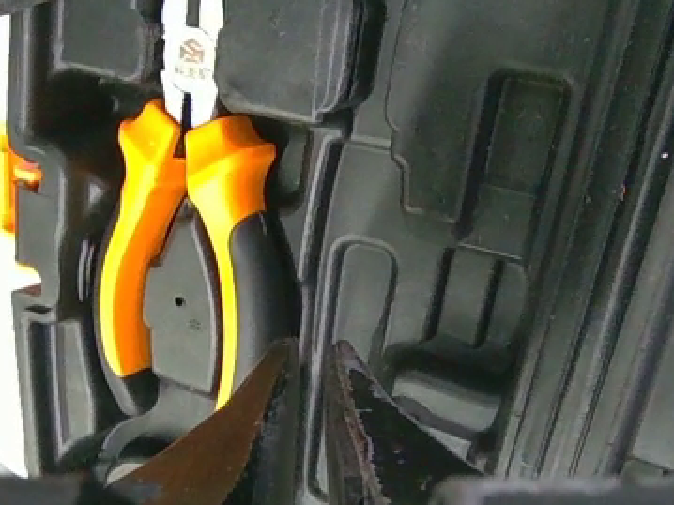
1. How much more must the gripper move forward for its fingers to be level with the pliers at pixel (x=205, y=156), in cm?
Around 4.6 cm
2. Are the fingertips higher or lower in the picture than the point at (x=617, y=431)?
Higher
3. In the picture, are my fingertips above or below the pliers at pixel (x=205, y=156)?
Below
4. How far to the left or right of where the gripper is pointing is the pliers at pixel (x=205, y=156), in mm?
Left by 24 mm
